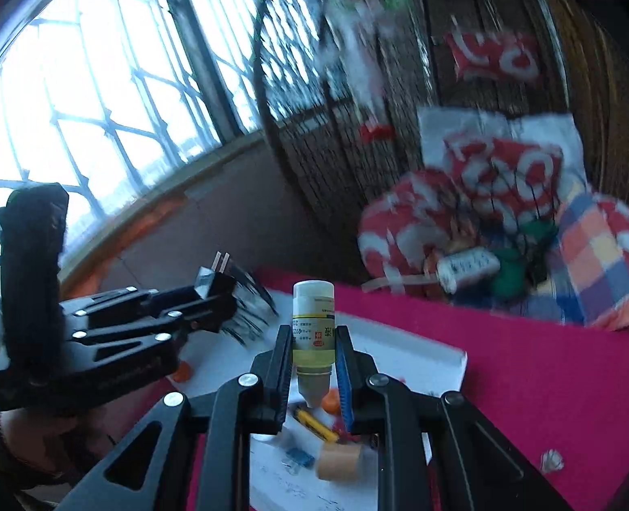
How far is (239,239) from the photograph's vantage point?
22.26 inches

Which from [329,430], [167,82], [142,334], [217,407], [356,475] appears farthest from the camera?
[167,82]

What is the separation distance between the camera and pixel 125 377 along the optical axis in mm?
73

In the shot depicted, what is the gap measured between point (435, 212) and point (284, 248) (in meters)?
0.403

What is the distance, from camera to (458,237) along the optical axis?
1.583 feet

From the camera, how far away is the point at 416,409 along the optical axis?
0.062m

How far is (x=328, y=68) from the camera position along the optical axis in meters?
0.449

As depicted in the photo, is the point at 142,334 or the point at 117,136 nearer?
the point at 142,334

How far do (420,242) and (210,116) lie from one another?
640 millimetres

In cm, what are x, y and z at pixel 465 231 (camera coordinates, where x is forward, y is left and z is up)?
(49.4, -34.3, 5.8)

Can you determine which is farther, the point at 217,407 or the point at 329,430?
the point at 329,430

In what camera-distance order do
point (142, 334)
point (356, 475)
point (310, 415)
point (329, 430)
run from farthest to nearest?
1. point (310, 415)
2. point (329, 430)
3. point (356, 475)
4. point (142, 334)

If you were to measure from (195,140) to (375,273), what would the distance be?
0.632 meters

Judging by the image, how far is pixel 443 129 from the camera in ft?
1.995

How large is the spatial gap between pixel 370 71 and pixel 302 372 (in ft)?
1.604

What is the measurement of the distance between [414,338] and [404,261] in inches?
5.84

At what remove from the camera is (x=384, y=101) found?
0.439 metres

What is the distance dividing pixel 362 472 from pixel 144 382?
0.273m

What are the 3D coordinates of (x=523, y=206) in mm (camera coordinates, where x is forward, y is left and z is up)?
(481, -553, 137)

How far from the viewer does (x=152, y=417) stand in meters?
0.049

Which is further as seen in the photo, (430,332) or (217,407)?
(430,332)

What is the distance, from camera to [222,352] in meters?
0.426

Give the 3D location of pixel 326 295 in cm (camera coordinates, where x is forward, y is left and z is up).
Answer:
(11.7, -0.5, -1.9)
